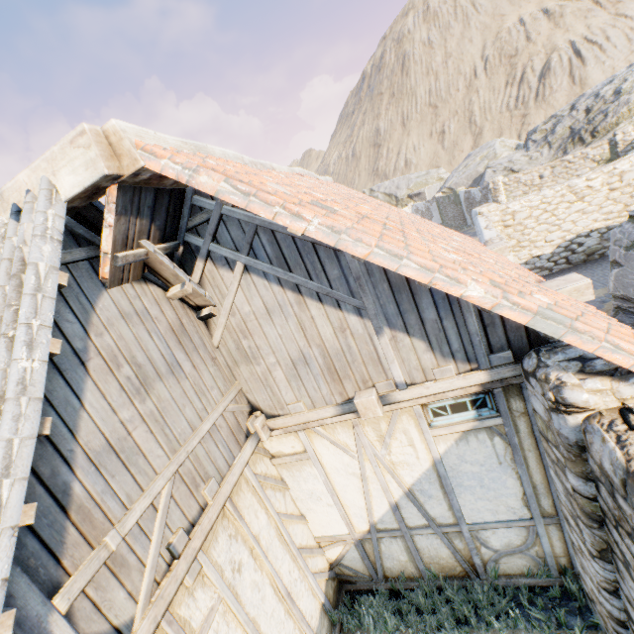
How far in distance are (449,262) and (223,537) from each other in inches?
128

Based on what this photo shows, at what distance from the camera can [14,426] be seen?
159 centimetres

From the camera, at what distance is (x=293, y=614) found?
11.9ft

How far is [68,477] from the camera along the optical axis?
6.38 ft

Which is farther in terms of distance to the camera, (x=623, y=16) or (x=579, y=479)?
(x=623, y=16)

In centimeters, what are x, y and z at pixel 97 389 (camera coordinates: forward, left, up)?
(226, 156, -52)

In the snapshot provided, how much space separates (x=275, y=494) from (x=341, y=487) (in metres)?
0.83

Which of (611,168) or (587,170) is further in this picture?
(587,170)

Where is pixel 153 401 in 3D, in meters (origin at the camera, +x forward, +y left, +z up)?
(2.63, 1.36, -0.70)

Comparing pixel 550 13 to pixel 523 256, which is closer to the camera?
pixel 523 256

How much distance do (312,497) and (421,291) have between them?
3.15 metres

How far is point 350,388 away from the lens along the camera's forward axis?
3.38 metres

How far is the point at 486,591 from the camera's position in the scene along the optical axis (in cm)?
392

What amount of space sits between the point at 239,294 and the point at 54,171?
168cm

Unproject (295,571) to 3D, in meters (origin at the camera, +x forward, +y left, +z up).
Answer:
(3.90, 0.26, -3.12)

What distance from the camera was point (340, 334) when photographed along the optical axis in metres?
3.18

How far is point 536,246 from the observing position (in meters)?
11.6

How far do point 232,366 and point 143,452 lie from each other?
1356 mm

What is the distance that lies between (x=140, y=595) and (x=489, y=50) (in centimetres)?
8219

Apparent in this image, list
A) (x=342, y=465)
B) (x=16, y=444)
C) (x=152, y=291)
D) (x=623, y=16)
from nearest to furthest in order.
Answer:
(x=16, y=444), (x=152, y=291), (x=342, y=465), (x=623, y=16)

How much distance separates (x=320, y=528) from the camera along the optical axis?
4410 millimetres

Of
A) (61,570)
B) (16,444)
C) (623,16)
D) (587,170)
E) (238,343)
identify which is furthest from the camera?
(623,16)

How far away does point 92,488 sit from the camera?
204 centimetres
